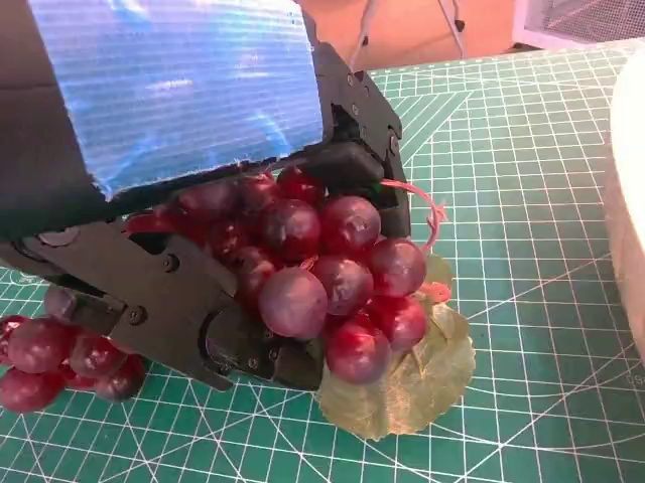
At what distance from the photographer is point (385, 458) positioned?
4.50 inches

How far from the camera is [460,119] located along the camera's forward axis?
0.721 feet

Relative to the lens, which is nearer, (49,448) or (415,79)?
(49,448)

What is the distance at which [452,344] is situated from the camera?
11.4 cm

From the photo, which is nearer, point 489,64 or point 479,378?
point 479,378

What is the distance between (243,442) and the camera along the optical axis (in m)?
0.126

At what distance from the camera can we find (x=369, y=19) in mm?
2152

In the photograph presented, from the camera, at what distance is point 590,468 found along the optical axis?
4.06 inches

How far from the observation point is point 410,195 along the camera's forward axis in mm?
187

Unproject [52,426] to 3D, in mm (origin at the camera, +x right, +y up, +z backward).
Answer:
(-99, -67, -144)

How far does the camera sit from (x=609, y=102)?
0.204 m

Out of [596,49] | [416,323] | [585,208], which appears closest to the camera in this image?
[416,323]

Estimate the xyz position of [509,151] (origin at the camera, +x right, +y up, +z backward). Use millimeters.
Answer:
(93, 46, -193)

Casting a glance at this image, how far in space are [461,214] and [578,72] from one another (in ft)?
0.442

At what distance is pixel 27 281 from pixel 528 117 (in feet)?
0.911

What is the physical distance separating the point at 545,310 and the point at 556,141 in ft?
0.328

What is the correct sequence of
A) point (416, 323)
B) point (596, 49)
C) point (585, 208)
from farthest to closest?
point (596, 49), point (585, 208), point (416, 323)

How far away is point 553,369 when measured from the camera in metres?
0.121

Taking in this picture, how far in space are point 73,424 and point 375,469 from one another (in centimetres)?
11.0

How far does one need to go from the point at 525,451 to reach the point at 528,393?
0.017 m

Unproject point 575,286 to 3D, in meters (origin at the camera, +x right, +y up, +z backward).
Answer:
(0.090, -0.015, -0.138)

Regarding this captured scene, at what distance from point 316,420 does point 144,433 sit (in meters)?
0.061
